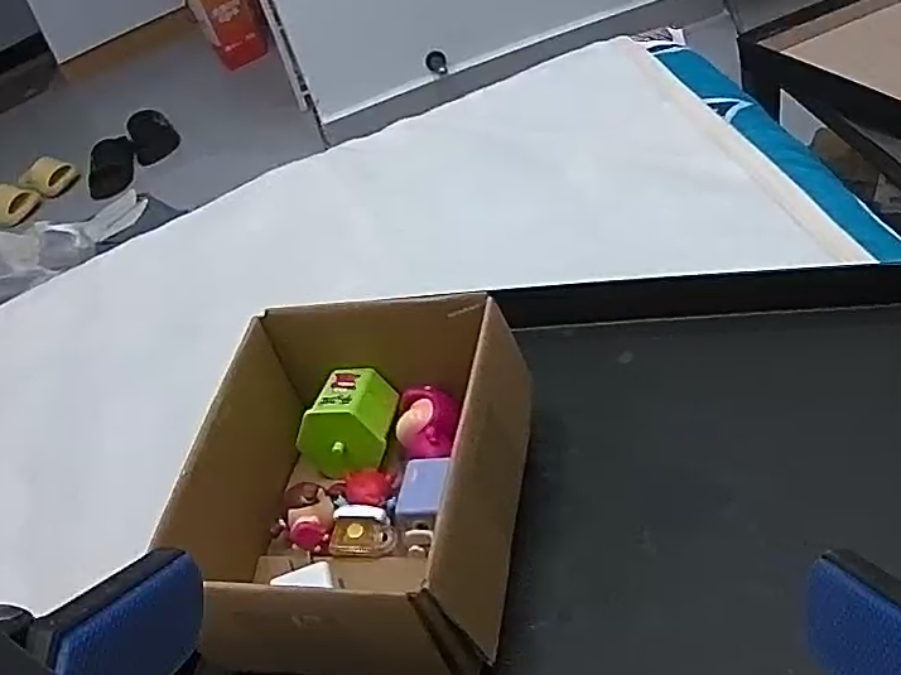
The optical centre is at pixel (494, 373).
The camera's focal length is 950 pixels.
> Suppose the camera sits at the origin with axes x right, y down, z forward. Where, in inches, is the green block toy?
(-3.6, 2.3, 21.1)
